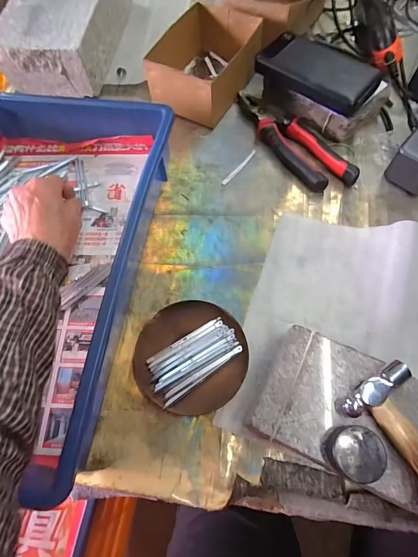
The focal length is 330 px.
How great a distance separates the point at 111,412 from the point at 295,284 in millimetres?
243

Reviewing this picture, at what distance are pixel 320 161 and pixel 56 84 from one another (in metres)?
0.42

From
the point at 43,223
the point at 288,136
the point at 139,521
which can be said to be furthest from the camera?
the point at 139,521

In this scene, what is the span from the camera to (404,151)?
396 millimetres

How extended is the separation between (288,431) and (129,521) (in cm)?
68.2

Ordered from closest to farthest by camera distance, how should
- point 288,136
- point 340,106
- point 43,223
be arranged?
point 43,223 → point 340,106 → point 288,136

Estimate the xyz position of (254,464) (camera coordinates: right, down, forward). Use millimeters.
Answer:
(43, 177, 316)

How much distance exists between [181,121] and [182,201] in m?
0.14

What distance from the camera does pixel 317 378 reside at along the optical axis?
0.29 metres

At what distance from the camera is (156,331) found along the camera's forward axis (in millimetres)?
360

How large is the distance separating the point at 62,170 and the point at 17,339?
289 mm

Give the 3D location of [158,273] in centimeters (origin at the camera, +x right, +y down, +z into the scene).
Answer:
(-6.2, -0.7, 40.3)

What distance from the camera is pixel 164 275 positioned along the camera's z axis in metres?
0.40

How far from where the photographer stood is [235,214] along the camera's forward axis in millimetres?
434

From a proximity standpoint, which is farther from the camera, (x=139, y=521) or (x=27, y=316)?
(x=139, y=521)

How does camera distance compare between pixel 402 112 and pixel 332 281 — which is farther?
pixel 402 112

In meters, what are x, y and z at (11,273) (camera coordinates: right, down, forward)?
(-0.161, -0.004, 0.269)

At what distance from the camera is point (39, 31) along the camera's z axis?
0.47 m

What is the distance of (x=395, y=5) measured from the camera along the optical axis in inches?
22.23

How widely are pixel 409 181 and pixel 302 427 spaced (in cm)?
33.2

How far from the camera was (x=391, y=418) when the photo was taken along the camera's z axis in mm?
259

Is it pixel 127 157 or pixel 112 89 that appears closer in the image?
pixel 127 157

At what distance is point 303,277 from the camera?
0.39 m
